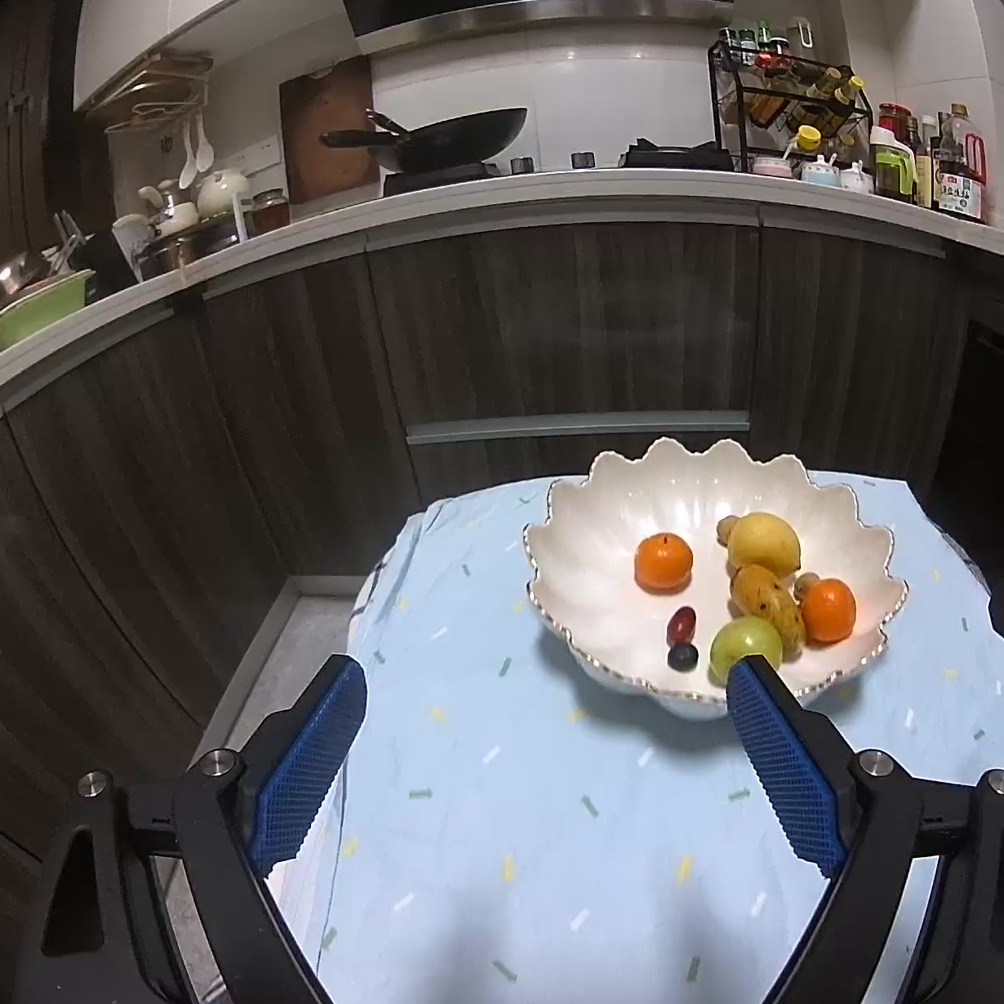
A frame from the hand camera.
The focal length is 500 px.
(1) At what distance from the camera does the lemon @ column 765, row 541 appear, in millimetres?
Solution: 356
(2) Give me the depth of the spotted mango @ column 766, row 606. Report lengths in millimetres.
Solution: 312
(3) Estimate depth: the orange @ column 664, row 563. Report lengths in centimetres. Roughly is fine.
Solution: 38
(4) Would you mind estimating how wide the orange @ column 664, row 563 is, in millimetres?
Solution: 48
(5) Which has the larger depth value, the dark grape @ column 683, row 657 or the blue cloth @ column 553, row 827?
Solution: dark grape
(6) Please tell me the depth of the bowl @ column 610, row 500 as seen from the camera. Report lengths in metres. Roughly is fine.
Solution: 0.44
